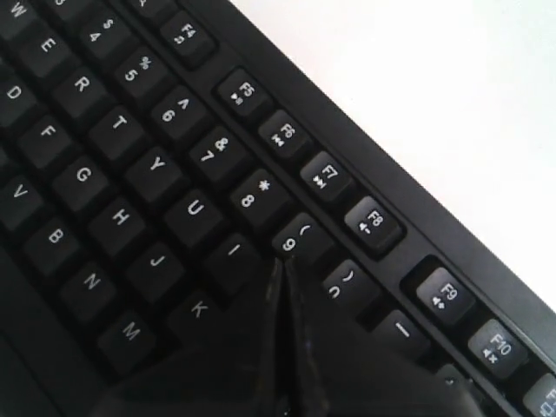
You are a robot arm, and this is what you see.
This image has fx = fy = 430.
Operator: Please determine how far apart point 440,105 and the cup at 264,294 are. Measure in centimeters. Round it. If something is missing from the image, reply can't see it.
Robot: can't see it
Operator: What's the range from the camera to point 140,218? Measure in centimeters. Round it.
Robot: ~13 centimeters
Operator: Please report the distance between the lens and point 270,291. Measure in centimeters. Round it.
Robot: ~9 centimeters
